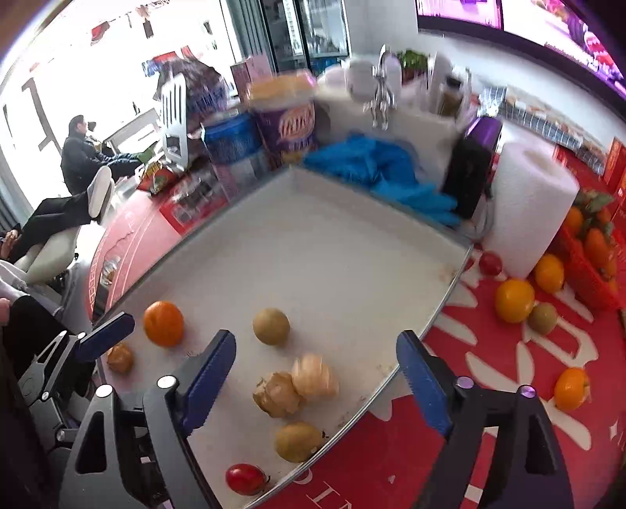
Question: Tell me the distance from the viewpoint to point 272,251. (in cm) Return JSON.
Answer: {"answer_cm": 22.3}

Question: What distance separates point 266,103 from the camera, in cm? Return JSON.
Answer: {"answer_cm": 20.3}

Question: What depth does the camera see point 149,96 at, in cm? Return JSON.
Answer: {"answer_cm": 160.8}

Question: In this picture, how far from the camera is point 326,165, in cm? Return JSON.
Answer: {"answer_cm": 24.4}

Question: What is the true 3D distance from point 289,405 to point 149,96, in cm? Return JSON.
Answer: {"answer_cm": 296.9}

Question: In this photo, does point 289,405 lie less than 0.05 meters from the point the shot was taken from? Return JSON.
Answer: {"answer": false}

